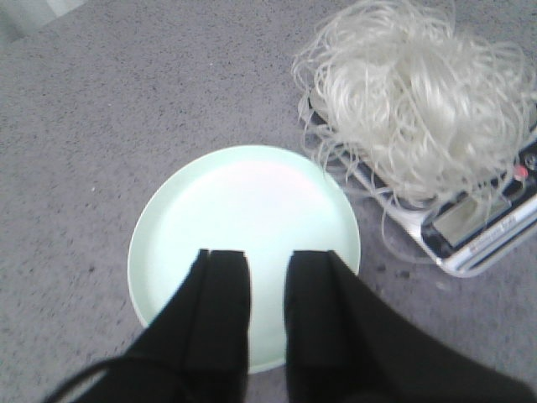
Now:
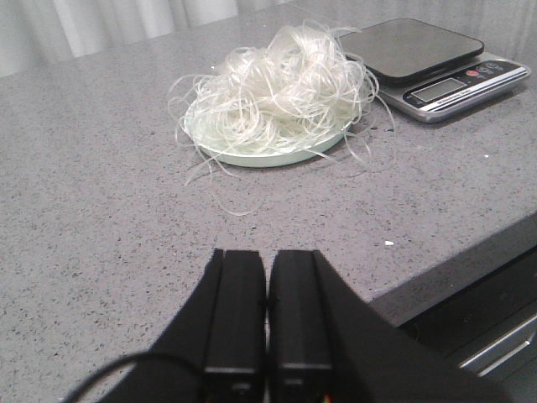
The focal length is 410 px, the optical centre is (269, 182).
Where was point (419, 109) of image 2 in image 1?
[443, 264]
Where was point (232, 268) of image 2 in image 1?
on the gripper
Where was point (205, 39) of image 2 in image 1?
[139, 19]
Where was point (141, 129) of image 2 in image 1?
[75, 257]
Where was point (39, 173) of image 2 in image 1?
out of view
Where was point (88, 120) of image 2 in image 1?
[5, 229]
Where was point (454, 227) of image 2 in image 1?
out of view
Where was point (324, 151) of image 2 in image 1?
hidden
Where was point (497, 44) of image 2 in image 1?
out of view
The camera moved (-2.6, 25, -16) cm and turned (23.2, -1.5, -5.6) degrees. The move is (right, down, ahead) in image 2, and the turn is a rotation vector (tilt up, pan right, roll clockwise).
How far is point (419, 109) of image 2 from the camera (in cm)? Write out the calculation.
Same point in image 1: (443, 264)
Lens distortion: small
Without the rotation = (443, 264) rotated by (-23.2, 1.5, 5.6) degrees = (473, 489)
Parallax in y = 489 - 109 = 380 px
Pixels from centre = 489 - 182 = 307 px
Depth = (focal length * move down - pixels from centre * move ahead) / parallax = (410 * 25 - 307 * (-16)) / 380 = (10250 - (-4912)) / 380 = 15162 / 380 = 39.9 cm
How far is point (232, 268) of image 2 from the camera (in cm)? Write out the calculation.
Same point in image 1: it moves with the camera, so can't triangulate
Depth ~ 10.2 cm
